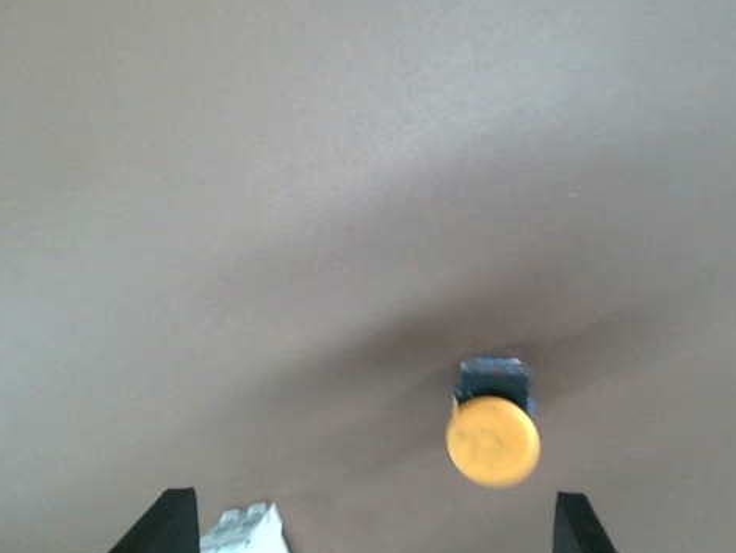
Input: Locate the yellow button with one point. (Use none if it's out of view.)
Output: (x=492, y=440)
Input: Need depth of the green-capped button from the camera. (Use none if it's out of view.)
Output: none
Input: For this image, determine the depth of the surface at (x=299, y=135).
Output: ~32.4cm.
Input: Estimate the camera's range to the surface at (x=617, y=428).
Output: ~32.5cm.
